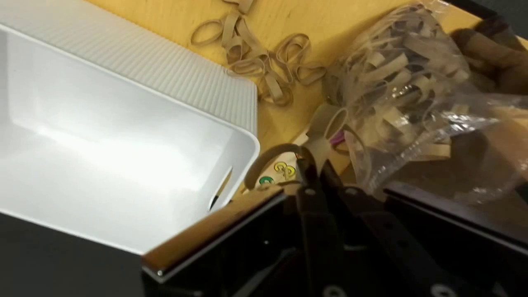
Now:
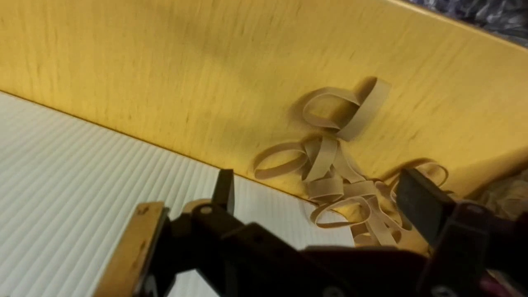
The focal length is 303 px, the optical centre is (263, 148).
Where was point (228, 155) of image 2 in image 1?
[174, 29]
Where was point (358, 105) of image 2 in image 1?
out of view
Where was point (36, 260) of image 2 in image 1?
[53, 34]
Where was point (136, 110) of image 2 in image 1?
out of view
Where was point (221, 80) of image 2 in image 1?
out of view
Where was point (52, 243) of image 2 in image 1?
[61, 32]
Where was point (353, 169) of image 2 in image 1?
[255, 40]
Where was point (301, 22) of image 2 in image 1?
out of view
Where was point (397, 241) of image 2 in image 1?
[292, 105]
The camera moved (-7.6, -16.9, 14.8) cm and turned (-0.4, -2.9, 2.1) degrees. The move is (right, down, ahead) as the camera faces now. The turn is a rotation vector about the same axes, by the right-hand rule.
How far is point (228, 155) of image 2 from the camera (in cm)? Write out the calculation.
Same point in image 1: (174, 29)
Lens distortion: small
Corrected for the turn = (174, 29) rotated by (0.4, 2.9, -2.1) degrees = (186, 31)
Disparity in y = 31 - 155 = -124 px
Pixels from centre = 31 - 148 = -117 px
Depth = (focal length * move down - pixels from centre * move ahead) / disparity = (303 * (-16.9) - (-117) * 14.8) / (-124) = (-5120.7 - (-1731.6)) / (-124) = -3389.1 / (-124) = 27.3 cm
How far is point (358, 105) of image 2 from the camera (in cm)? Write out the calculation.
Same point in image 1: out of view, so can't triangulate
Depth ≈ 23.4 cm
